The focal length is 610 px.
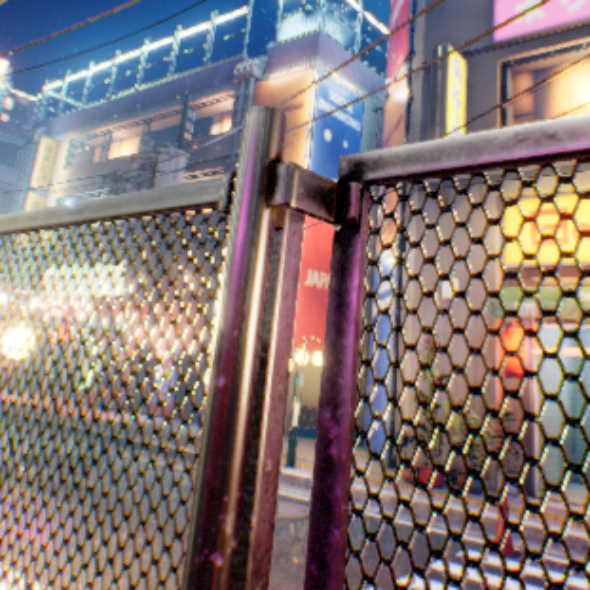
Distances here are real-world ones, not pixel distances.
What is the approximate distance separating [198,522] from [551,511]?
10.0 meters

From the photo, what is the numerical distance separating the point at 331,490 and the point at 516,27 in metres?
12.8

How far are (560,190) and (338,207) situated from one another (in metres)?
11.1

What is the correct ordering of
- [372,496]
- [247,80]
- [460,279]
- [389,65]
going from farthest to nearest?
[247,80] > [389,65] > [460,279] > [372,496]

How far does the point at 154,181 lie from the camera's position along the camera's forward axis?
61.9 ft

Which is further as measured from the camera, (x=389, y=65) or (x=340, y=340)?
(x=389, y=65)

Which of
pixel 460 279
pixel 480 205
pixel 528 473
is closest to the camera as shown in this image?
pixel 480 205

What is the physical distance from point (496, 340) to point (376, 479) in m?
3.29

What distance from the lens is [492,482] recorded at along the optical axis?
11194 mm

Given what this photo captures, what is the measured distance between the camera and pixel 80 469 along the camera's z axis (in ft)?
38.8

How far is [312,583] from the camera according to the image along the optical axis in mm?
1216

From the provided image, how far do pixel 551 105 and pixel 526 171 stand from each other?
1757mm

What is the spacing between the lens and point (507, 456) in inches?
446

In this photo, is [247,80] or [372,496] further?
[247,80]

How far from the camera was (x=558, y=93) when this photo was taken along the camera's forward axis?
458 inches

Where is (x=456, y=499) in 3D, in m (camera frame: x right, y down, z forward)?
(2.60, 3.10, 10.21)

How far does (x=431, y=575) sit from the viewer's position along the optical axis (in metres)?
7.12

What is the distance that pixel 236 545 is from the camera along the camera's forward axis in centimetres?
114

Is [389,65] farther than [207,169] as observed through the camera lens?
No

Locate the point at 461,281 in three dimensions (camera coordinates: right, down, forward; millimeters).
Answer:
(3346, -350, 11967)

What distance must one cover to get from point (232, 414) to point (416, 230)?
39.6 ft

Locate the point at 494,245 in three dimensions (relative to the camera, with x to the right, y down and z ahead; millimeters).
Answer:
(3916, -1030, 11592)

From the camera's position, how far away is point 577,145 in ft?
3.17
